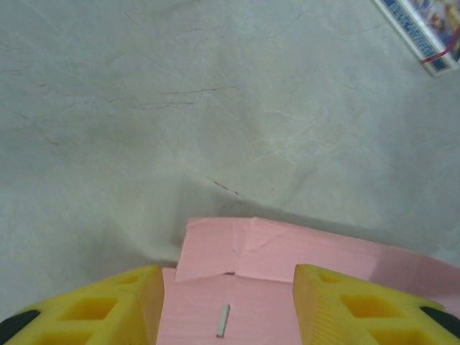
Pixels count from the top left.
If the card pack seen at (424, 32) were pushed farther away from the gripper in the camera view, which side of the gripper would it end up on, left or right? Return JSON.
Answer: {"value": "right"}
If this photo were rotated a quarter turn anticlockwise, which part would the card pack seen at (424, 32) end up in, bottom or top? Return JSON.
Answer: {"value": "top"}
